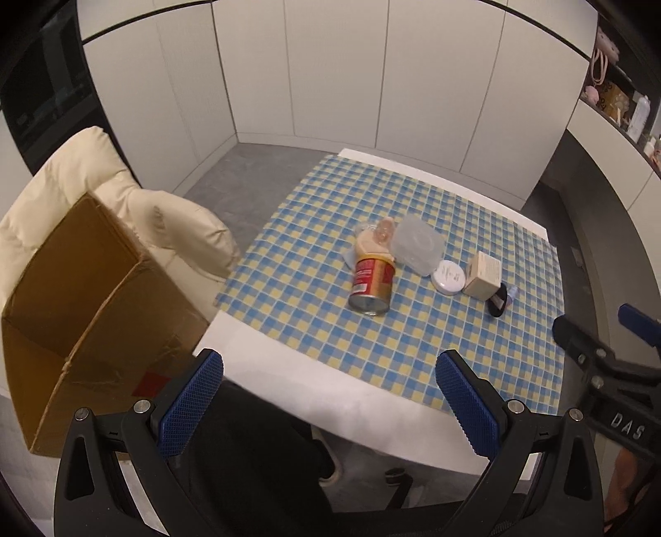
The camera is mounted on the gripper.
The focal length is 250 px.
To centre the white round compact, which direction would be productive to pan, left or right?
Right
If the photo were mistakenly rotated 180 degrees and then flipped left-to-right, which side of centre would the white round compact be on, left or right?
Right
